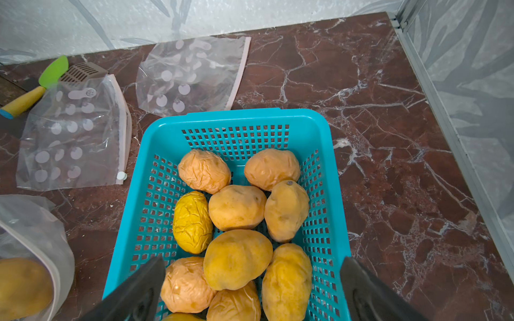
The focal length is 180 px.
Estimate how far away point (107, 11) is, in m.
0.456
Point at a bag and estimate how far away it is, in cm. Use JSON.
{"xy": [190, 72], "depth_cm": 42.2}
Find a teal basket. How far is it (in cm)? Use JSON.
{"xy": [234, 134], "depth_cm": 28.5}
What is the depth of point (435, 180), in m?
0.302
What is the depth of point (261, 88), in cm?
40.6
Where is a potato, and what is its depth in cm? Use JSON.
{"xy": [288, 276], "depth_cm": 21.7}
